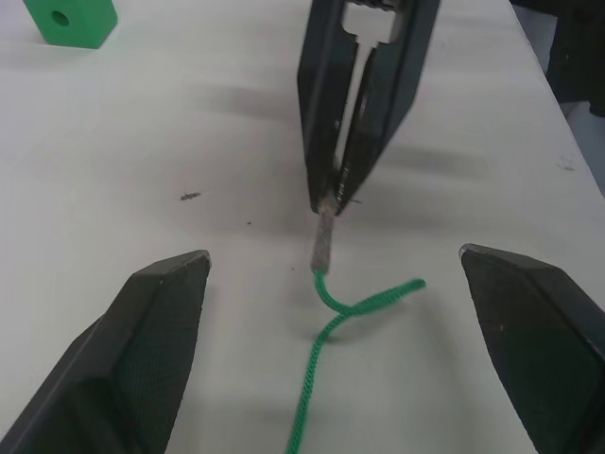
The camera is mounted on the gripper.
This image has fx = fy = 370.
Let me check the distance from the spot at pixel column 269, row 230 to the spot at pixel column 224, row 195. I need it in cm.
2.4 centimetres
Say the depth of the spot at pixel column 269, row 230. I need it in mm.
131 millimetres
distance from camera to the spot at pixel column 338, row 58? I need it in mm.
100 millimetres
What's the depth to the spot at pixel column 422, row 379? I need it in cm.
10.4 centimetres
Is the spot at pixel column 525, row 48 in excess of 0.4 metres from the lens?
no
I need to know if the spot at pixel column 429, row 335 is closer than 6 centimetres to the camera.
no
